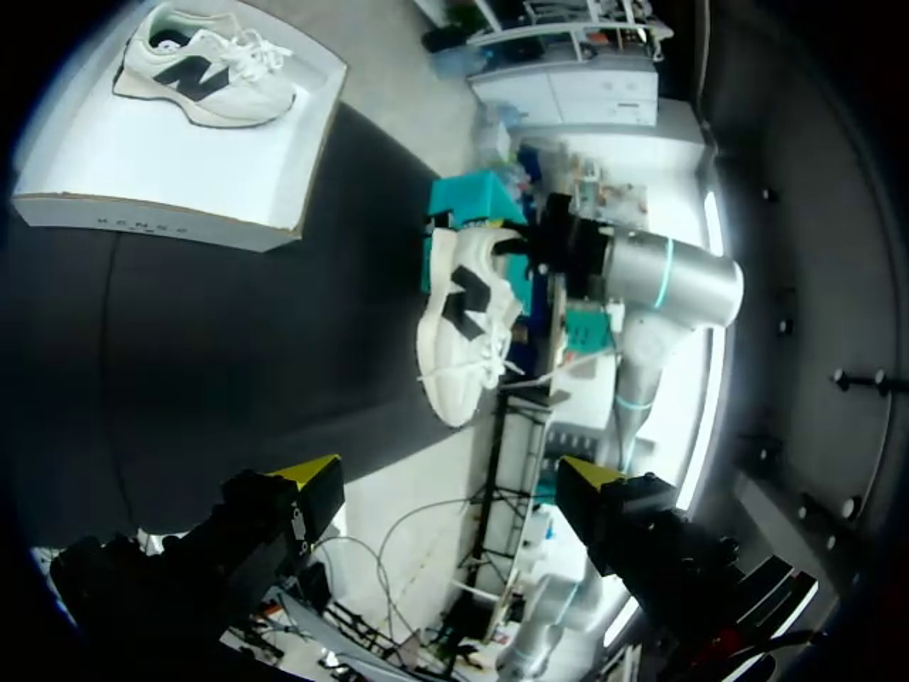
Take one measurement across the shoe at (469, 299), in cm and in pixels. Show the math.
Actual span ≈ 26.7 cm
Opposite edges: (466, 421), (471, 228)
Apparent span = √((471 - 466)² + (421 - 228)²) = 193 px
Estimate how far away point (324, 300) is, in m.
0.443
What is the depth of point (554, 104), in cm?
215.6
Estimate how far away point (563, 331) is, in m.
2.776
